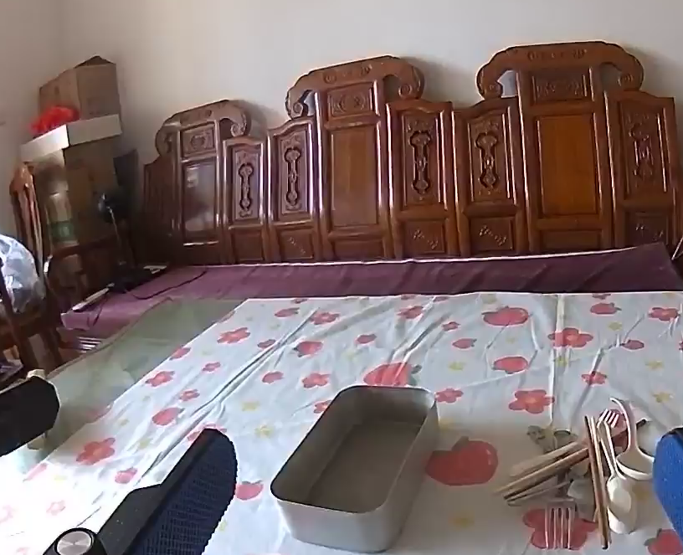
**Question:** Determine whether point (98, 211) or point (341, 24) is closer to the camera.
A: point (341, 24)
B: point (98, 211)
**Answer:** A

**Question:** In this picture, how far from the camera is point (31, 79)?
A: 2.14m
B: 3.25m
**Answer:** A

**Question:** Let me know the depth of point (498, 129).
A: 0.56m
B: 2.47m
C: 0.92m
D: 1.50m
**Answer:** D

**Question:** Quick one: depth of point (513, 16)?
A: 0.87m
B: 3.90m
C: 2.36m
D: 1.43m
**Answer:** D

